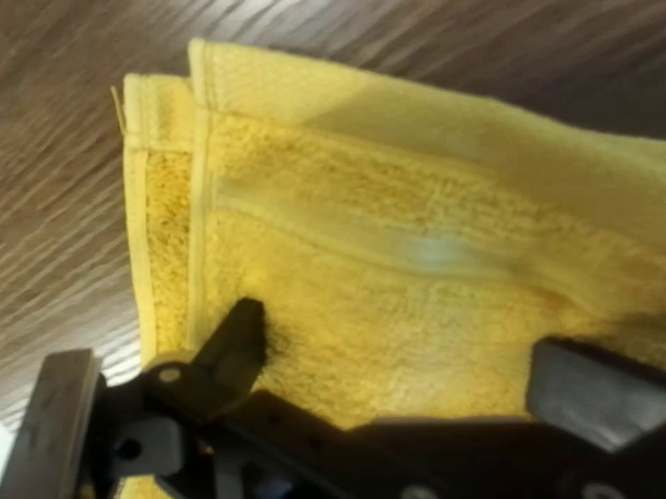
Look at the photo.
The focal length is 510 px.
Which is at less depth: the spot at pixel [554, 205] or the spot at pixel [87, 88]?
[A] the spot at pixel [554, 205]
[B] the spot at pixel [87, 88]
A
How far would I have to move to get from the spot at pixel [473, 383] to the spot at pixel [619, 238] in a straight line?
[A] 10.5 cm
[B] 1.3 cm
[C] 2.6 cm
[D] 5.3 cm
D
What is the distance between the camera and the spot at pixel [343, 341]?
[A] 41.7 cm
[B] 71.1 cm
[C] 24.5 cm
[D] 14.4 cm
D
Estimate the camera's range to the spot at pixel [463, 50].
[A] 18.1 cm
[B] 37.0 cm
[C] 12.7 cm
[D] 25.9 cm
C
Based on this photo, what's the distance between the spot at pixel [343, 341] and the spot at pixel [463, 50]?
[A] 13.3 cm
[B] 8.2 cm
B
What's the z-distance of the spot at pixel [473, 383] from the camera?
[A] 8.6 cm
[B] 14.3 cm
B
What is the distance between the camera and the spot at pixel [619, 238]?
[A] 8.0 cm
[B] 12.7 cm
B
